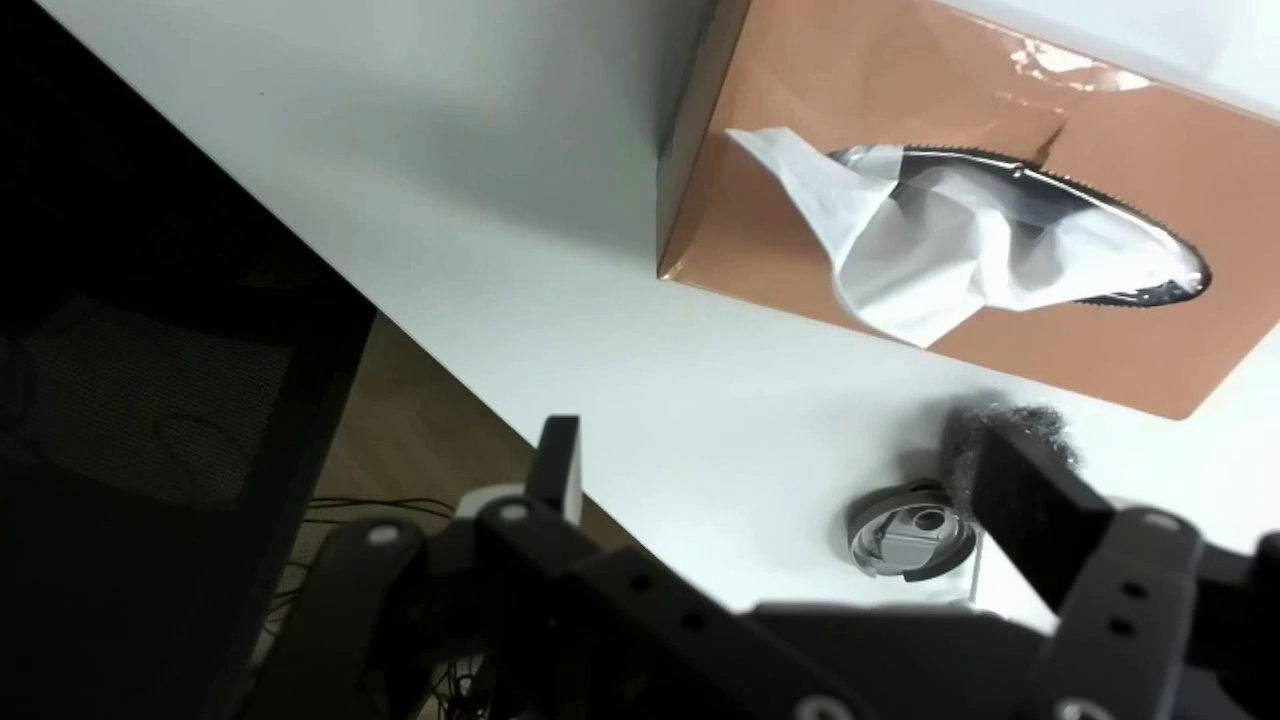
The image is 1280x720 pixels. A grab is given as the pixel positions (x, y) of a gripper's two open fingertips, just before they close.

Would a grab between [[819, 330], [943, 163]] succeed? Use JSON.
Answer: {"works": true}

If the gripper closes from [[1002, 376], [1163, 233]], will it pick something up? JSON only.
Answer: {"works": false, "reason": "slips"}

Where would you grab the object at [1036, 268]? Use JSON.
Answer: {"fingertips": [[882, 361], [1042, 165]]}

